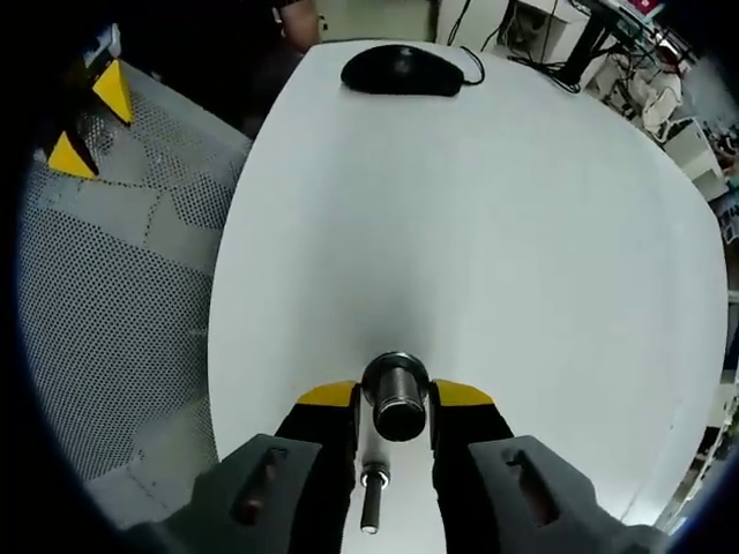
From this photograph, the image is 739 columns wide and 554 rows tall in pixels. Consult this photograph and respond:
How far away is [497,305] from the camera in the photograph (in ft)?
0.473

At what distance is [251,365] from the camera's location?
143 mm

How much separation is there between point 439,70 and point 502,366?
0.794 feet

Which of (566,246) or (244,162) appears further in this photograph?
(244,162)

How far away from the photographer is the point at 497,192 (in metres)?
0.157

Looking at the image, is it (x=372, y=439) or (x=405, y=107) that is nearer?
(x=372, y=439)

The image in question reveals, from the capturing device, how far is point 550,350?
0.137 metres

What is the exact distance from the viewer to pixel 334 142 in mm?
169

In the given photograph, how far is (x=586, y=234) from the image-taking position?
15.0 centimetres

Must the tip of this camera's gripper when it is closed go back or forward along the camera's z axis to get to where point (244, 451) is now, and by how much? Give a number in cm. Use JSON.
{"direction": "back", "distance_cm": 8.4}

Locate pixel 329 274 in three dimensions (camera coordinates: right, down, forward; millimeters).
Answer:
(-34, -1, 151)

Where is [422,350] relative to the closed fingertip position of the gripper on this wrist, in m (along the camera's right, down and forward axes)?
(0.011, -0.010, 0.014)

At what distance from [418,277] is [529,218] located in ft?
0.313

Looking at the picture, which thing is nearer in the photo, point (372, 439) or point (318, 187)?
point (372, 439)

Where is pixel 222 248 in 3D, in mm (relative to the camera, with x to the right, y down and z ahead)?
(-125, -20, 158)

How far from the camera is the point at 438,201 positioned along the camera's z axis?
0.157 m

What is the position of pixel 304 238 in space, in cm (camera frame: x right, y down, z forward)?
(-5.4, -2.5, 15.6)

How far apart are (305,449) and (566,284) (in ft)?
0.610

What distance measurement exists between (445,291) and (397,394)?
80mm

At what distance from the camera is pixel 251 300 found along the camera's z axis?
150 mm

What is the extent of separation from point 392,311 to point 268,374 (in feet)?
0.311

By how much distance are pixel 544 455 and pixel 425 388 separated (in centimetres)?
8.0

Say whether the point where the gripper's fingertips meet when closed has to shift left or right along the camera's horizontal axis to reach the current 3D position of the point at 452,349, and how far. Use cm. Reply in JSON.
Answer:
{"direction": "right", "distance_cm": 3.0}

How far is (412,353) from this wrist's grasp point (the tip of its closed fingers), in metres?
0.017

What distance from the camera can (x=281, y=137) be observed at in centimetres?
17.3
